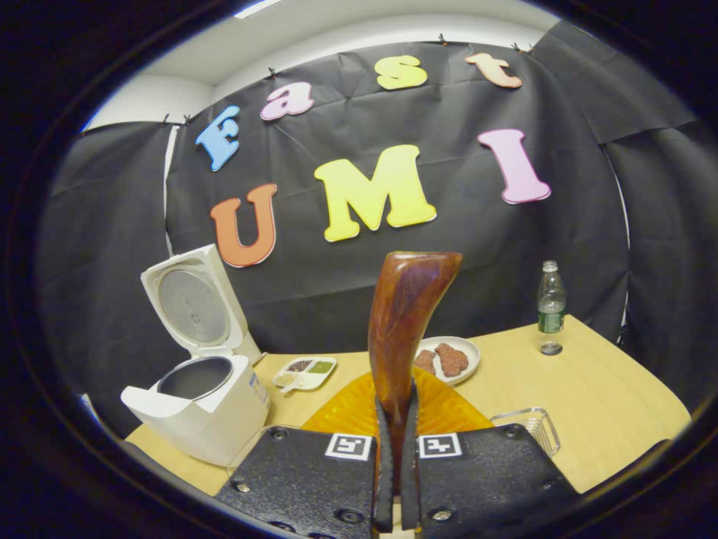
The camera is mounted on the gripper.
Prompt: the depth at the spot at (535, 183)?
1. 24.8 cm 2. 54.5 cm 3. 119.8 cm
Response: 2

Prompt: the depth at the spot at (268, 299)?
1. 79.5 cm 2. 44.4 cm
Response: 1

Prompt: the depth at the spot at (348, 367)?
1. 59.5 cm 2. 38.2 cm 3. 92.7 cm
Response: 1

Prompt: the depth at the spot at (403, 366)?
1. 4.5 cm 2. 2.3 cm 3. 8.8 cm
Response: 3

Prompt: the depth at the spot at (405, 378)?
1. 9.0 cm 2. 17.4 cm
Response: 1

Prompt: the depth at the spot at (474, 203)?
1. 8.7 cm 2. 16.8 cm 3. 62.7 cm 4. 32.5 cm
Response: 3

